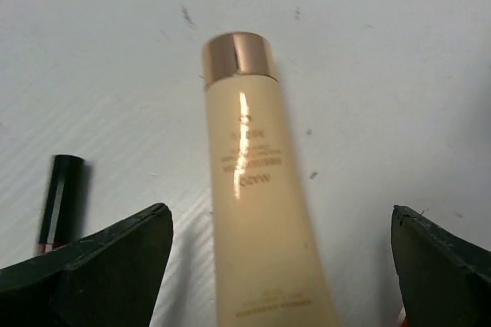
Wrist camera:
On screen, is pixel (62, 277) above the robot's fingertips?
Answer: No.
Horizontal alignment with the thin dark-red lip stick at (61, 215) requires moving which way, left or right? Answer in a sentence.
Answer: Measured against the claw, the thin dark-red lip stick at (61, 215) lies left.
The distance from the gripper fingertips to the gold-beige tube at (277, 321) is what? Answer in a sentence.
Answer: Measured from the fingertips, the gold-beige tube is 4.6 cm away.
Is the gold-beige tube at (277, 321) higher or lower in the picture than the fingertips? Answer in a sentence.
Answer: The gold-beige tube at (277, 321) is lower in the picture.
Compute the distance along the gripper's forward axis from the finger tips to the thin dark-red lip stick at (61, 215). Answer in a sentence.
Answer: The forward distance from the fingertips along the gripper's pointing direction to the thin dark-red lip stick at (61, 215) is 0.6 cm.
